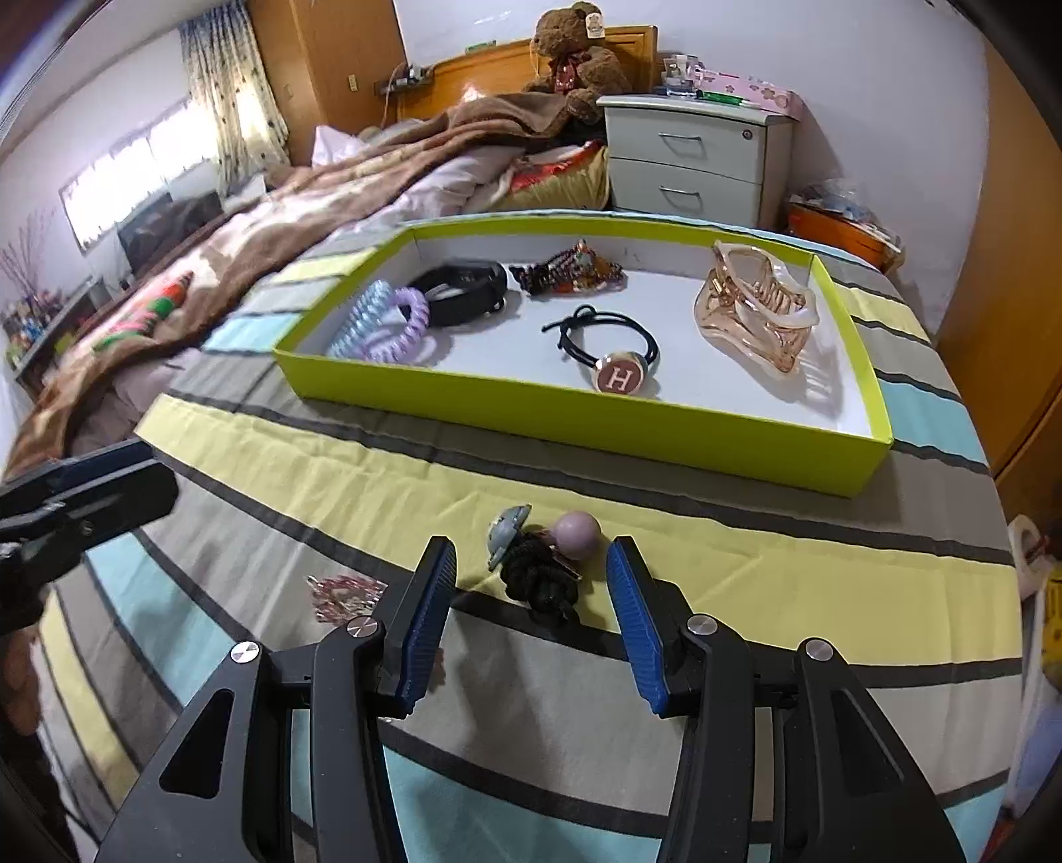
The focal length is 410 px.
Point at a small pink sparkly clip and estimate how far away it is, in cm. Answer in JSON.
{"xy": [346, 595], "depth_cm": 12.5}
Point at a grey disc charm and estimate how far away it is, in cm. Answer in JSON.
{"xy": [506, 532], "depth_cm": 11.5}
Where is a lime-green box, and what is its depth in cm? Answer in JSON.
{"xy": [585, 425], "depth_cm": 13.9}
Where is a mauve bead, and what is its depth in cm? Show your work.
Pixel: (579, 532)
Endpoints: (558, 519), (595, 551)
Size in the image = √((595 - 558)² + (551 - 519)²) = 49 px
Actual size ≈ 1.5 cm
Depth = focal length · actual size / size in the image = 410 · 1.5 / 49 = 12.6 cm
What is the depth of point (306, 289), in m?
0.302
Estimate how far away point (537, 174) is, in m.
0.782
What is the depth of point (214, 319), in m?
0.453
